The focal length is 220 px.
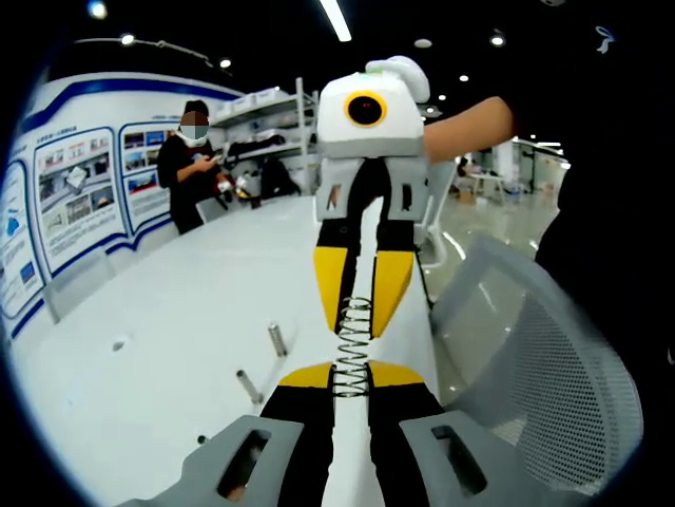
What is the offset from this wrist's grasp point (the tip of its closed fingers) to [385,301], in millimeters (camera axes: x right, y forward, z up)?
(18, -3, 37)

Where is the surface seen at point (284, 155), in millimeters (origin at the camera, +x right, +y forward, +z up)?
(-744, 2552, 1305)

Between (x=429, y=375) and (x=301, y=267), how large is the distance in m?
0.401

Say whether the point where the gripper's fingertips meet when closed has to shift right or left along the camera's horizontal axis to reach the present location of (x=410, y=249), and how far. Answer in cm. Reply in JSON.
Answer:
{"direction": "right", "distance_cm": 3.4}

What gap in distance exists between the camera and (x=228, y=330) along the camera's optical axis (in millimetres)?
349

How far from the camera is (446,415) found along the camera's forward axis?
5.3cm

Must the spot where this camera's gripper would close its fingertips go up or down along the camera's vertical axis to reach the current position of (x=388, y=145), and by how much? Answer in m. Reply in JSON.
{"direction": "up", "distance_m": 0.139}

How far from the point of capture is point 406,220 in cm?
12.9

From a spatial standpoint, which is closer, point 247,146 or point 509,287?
point 509,287

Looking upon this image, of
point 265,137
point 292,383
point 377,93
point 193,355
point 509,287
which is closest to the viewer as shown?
point 292,383

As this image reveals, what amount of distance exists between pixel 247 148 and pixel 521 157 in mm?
5816

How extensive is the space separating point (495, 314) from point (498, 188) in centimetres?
529.9

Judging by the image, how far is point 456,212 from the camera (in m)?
3.223

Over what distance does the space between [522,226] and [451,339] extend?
344.1 centimetres

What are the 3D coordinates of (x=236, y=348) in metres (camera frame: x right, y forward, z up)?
(-0.171, 0.310, -0.143)

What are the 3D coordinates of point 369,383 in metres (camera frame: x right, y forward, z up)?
(0.011, 0.082, -0.052)

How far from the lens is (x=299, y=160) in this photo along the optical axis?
100.63 inches

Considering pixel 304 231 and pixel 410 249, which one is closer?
pixel 410 249

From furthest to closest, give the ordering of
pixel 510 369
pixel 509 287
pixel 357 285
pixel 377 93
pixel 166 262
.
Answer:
pixel 166 262
pixel 357 285
pixel 509 287
pixel 510 369
pixel 377 93

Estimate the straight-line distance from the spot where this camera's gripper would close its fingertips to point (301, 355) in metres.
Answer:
0.210

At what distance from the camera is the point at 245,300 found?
1.422ft

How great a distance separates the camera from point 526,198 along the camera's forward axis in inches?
160.92

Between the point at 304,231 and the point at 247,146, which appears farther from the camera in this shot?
the point at 247,146

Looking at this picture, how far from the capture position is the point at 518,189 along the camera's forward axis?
12.573 feet

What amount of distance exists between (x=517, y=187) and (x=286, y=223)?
5.537 m

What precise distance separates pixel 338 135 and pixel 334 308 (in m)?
0.117

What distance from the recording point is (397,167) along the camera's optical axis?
15.0cm
